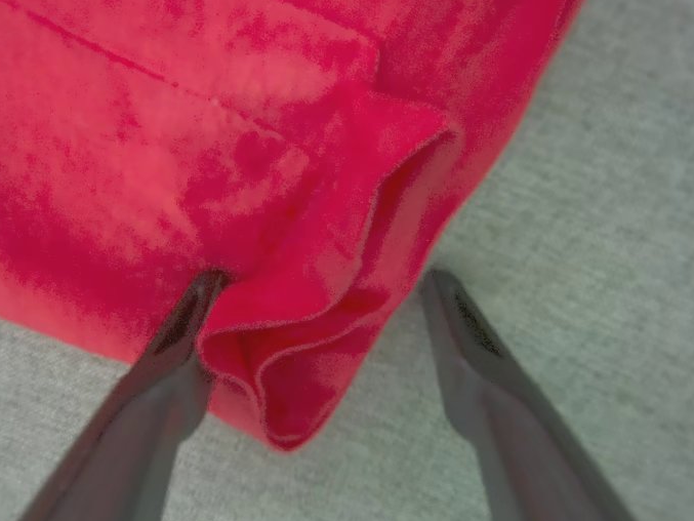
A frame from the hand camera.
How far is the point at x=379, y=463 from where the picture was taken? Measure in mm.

roughly 111 millimeters

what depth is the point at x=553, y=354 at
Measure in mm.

roughly 100 millimeters

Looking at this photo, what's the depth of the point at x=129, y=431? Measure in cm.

roughly 6.9 centimeters

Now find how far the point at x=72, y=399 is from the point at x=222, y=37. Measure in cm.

roughly 8.3 centimeters

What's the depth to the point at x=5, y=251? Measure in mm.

roughly 91 millimeters

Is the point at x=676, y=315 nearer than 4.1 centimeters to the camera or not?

no

